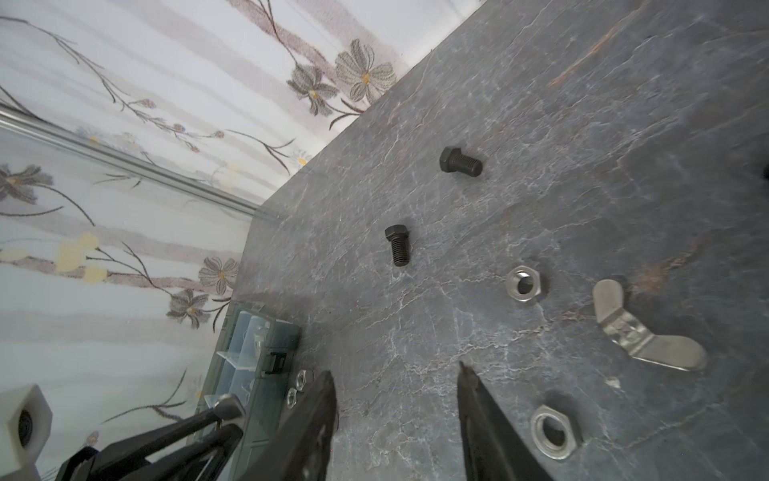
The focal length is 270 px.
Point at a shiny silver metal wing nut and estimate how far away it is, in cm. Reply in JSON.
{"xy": [674, 351], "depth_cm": 13.1}
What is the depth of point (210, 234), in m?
0.792
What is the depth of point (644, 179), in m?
0.171
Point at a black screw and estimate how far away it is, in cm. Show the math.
Position in the image: (455, 162)
Endpoints: (439, 157), (482, 165)
Span in pixels = √((482 − 439)² + (165 − 157)²) = 44 px
Real span ≈ 4.2 cm
Depth = focal length × real span ÷ span in pixels = 270 × 4.2 ÷ 44 = 25.8 cm
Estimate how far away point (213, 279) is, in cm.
77.2
